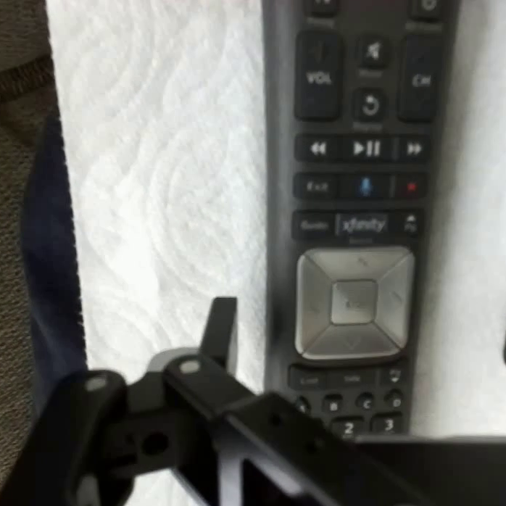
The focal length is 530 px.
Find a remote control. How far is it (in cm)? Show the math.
Pixel: (356, 51)
Edges: (267, 219), (428, 219)
Size in the image = 428 − 267 = 161 px
Real size ≈ 4.3 cm
Distance from the camera = focal length × real size / size in the image = 530 × 4.3 / 161 = 14.2 cm
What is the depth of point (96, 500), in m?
0.088
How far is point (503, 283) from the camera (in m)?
0.163
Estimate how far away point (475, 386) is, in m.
0.178
